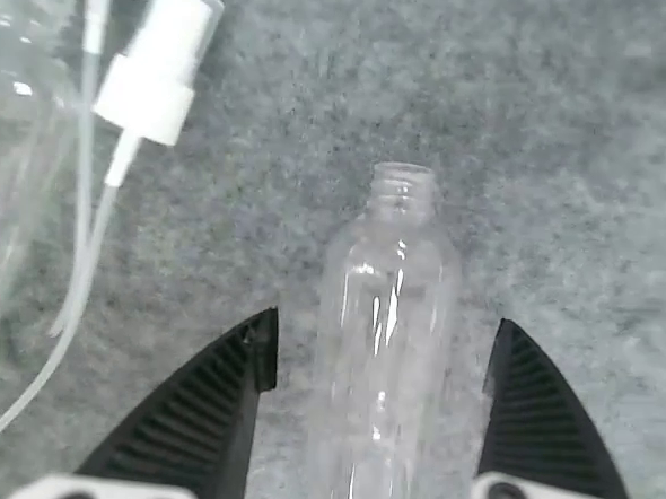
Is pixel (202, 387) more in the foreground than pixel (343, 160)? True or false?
true
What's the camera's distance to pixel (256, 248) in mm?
177 mm
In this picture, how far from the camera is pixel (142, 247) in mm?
172 mm
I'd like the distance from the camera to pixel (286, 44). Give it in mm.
161 mm
